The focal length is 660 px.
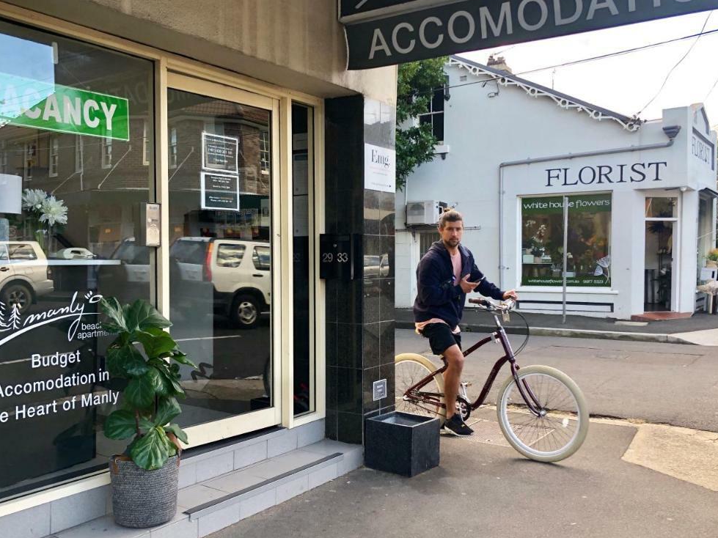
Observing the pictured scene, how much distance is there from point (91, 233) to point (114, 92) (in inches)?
34.7

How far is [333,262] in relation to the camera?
538cm

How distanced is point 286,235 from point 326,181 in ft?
2.00

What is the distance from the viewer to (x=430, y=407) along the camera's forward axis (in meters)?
5.99

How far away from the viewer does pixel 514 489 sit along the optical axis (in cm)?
466

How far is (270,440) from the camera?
4915mm

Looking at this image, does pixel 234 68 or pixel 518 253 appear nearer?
pixel 234 68

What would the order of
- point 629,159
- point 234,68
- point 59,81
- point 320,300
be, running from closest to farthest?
point 59,81 < point 234,68 < point 320,300 < point 629,159

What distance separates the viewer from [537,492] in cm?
460

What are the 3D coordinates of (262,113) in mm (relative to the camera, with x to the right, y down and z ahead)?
(-758, -1219, 5156)

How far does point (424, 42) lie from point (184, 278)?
7.94 feet

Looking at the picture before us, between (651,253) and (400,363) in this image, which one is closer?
(400,363)

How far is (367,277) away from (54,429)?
8.54 ft

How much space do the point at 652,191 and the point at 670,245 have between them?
2.13 meters

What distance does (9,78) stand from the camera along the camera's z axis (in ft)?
11.5

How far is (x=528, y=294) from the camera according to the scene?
1634cm

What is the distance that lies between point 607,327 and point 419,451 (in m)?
10.2

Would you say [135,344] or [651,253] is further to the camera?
[651,253]

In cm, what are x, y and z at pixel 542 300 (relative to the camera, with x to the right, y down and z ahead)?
(450, 77, 1612)

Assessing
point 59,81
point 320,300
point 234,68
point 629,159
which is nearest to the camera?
point 59,81

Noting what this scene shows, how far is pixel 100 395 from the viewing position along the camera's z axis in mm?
3912

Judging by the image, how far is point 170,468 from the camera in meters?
3.65

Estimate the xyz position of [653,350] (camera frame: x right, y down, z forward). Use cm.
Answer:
(514, 143, 1146)
